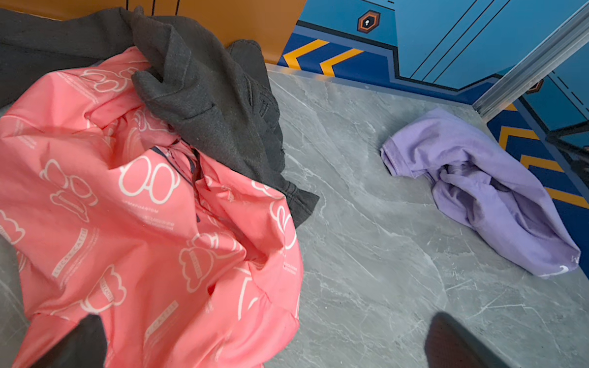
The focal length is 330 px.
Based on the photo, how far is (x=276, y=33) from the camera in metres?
0.57

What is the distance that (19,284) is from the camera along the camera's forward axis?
285 mm

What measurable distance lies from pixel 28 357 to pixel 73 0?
1.460 ft

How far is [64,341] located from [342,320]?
365 millimetres

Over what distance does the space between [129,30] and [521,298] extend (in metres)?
0.71

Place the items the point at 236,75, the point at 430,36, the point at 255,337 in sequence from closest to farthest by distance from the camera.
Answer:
the point at 255,337 < the point at 236,75 < the point at 430,36

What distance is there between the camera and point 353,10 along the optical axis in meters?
0.57

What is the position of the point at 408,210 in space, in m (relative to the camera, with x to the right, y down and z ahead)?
(0.181, 0.037, 0.555)

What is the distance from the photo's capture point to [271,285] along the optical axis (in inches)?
9.39

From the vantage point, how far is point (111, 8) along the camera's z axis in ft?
1.51

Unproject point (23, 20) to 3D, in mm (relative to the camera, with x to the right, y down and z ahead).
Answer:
(-358, -201, 392)

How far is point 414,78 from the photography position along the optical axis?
76.2 cm

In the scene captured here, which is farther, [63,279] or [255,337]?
[63,279]

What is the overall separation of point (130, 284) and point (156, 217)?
7.3cm

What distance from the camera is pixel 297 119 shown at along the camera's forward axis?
0.55m

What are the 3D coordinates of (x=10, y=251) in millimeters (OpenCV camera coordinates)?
(-260, 57, 292)

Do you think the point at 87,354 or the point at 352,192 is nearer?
the point at 87,354

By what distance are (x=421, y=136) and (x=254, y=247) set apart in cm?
45.4

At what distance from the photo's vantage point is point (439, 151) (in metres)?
0.61

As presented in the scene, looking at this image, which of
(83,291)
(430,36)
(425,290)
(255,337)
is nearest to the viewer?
(255,337)

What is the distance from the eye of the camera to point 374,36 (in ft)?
2.07

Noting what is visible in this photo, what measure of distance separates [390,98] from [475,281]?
0.35 metres

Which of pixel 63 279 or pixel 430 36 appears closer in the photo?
pixel 63 279
